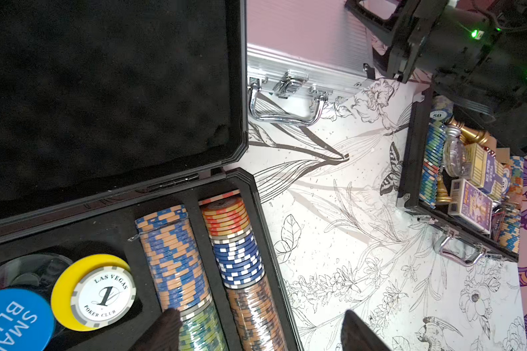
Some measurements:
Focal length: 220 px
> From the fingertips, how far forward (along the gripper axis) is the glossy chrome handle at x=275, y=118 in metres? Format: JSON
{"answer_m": 0.231}
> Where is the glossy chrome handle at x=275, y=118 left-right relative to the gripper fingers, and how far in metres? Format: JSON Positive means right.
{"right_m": 0.016}
